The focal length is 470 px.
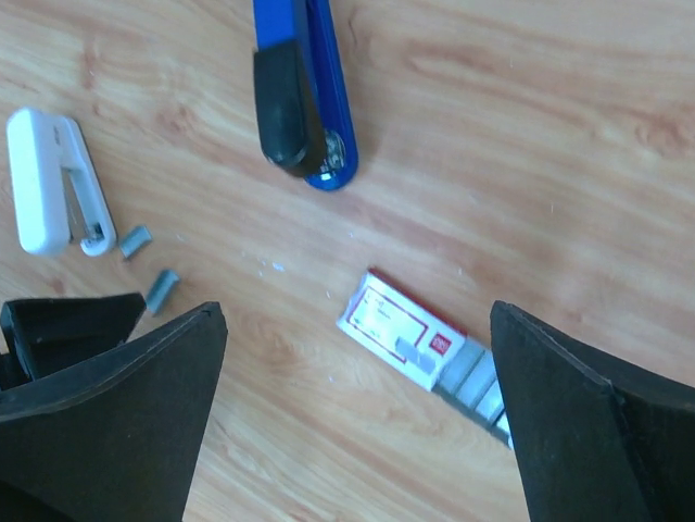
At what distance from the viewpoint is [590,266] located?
240mm

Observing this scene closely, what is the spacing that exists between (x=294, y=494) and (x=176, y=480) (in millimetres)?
227

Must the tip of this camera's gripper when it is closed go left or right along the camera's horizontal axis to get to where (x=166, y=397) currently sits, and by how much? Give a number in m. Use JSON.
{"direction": "left", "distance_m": 0.038}

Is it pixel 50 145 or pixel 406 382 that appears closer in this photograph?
pixel 406 382

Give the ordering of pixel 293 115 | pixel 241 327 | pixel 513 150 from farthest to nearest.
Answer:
1. pixel 241 327
2. pixel 513 150
3. pixel 293 115

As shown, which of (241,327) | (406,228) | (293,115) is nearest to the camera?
(293,115)

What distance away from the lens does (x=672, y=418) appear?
0.06 meters

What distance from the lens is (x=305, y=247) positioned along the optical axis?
0.968 feet

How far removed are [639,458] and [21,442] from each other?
87 mm

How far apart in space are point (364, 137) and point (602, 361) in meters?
0.21

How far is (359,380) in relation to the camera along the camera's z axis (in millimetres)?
290

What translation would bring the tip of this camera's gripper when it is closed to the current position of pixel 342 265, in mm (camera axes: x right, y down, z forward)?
(0, -14, 138)

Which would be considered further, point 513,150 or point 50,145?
point 50,145

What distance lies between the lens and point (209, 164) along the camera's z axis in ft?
1.03

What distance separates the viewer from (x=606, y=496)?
0.255 ft

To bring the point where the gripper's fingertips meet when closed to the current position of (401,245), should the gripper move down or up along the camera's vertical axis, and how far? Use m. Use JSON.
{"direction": "up", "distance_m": 0.026}

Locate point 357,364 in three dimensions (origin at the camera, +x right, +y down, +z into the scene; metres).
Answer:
(0.007, 0.064, 0.290)

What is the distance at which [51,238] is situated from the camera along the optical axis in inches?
11.82

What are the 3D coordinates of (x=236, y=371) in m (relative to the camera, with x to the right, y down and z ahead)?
(-0.076, 0.076, 0.321)

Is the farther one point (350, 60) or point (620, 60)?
point (350, 60)

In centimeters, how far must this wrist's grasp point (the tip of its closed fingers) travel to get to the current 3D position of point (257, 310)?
17.2

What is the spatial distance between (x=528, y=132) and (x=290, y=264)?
0.16 meters

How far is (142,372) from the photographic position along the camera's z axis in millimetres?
95

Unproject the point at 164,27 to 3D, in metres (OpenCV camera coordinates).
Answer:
(-0.125, -0.159, 0.317)

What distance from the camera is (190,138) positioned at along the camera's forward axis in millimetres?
318

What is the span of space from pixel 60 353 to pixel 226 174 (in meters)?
0.14

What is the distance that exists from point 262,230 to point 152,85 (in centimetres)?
13.1
